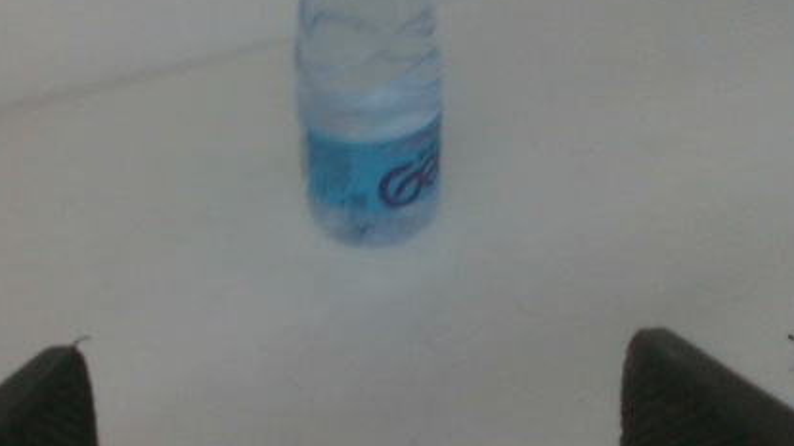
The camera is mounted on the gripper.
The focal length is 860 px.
Question: How far in front of the tool tip does the bottle sit along the gripper's axis, ignoring sideways offset? A rough figure will do.
Answer: 0.25 m.

